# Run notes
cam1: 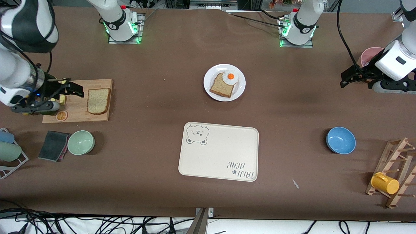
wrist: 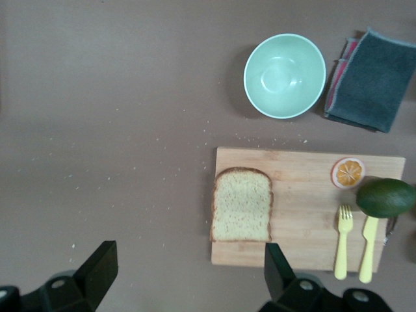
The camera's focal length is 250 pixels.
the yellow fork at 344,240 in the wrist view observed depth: 47.1 cm
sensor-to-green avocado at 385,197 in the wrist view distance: 39.2 cm
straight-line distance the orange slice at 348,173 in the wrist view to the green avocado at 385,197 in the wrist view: 6.7 cm
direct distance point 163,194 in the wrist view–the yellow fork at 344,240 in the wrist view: 35.1 cm
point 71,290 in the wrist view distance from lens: 10.3 cm
